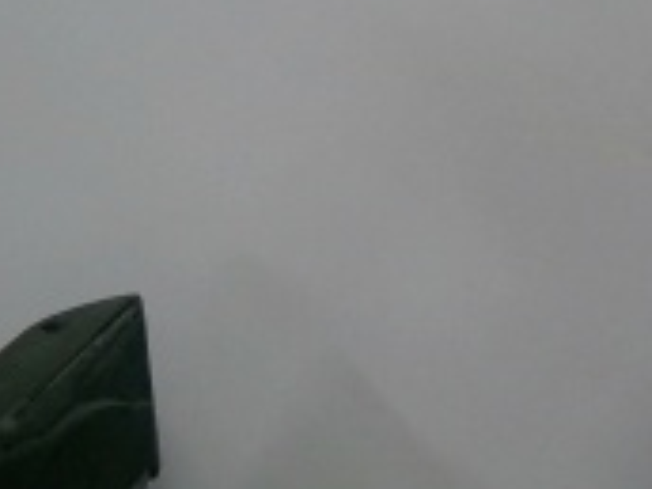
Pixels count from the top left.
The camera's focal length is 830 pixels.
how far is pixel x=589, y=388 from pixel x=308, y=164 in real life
0.059 m or so.
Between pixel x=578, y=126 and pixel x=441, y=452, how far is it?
I get 0.059 m.
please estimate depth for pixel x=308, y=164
0.140 m, roughly.
